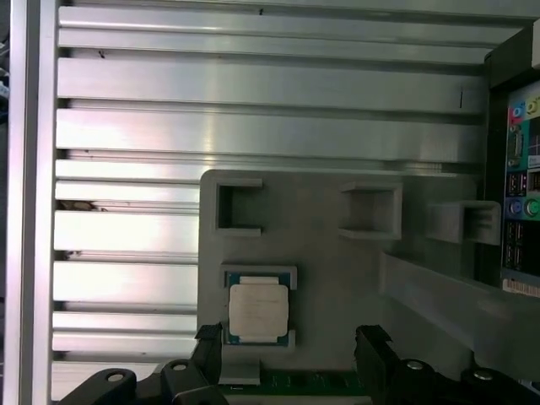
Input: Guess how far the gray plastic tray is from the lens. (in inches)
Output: ~10.2 in
